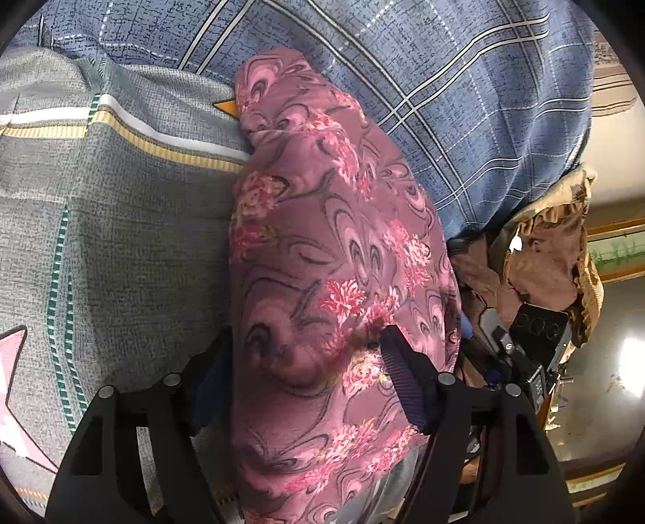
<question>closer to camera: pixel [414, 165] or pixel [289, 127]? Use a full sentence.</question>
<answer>Of pixel [414, 165] and pixel [289, 127], the lower depth value goes to pixel [289, 127].</answer>
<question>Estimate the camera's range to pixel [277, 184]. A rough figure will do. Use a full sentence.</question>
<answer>Pixel [277, 184] sits 11 centimetres from the camera.</answer>
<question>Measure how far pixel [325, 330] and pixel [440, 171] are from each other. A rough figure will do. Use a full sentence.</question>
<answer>From pixel [325, 330] to pixel [440, 171] it is 26 centimetres.</answer>
